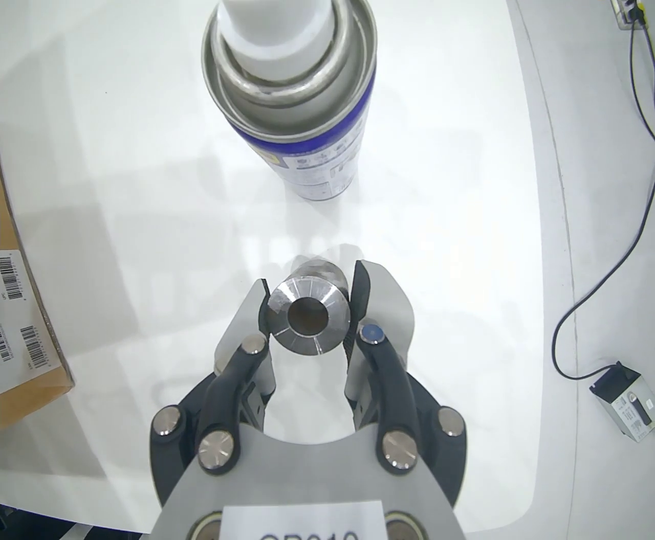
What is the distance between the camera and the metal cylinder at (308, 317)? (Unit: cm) 9.9 centimeters
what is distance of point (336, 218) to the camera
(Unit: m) 0.154 meters
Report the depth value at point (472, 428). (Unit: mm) 163 millimeters
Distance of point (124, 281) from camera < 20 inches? yes
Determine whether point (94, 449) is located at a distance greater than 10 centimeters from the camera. yes
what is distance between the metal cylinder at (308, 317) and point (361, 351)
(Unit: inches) 1.0 inches
